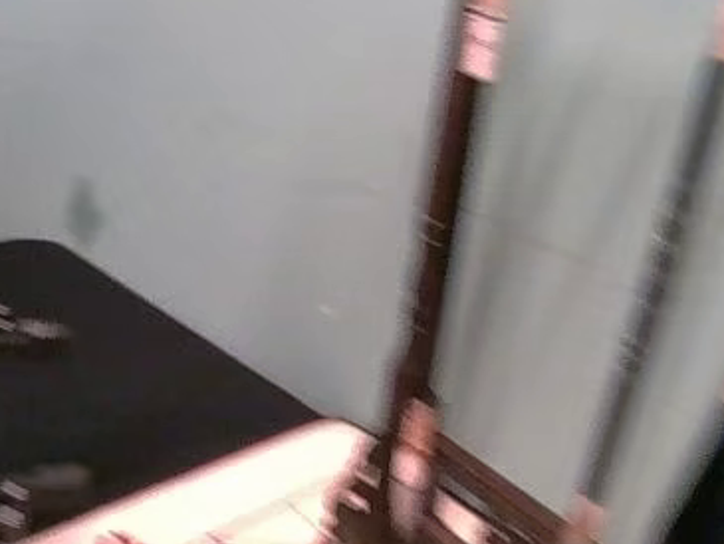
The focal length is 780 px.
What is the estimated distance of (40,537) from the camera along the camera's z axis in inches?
16.80

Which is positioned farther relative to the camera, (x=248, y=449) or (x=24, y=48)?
(x=24, y=48)

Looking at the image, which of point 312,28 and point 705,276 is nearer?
point 705,276

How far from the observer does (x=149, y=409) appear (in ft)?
1.795

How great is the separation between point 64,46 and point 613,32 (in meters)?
0.690

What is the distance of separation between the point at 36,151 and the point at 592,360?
2.715 feet

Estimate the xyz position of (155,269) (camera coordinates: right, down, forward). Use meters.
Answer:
(-0.218, -0.002, 0.826)

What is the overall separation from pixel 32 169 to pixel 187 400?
23.75 inches

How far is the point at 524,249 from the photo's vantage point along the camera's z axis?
1.477ft

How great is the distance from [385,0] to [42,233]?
71.8 centimetres

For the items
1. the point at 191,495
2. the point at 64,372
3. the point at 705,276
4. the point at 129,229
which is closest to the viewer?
the point at 705,276

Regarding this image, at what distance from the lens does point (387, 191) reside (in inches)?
20.85

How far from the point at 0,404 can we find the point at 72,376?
0.182 ft

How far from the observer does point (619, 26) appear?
384 millimetres

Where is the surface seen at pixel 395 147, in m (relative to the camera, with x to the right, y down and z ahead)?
(0.022, -0.080, 0.517)

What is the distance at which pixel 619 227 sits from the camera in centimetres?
40.1

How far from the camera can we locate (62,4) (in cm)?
87.0

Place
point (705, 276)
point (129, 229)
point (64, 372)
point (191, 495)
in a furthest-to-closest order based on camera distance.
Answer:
point (129, 229), point (64, 372), point (191, 495), point (705, 276)

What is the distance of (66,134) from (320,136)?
0.482 meters

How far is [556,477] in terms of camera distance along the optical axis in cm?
45.9

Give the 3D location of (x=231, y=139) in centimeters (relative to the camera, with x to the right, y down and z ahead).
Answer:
(-11.0, -11.0, 66.7)

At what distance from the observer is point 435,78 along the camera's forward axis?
1.576 ft

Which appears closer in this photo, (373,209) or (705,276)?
(705,276)
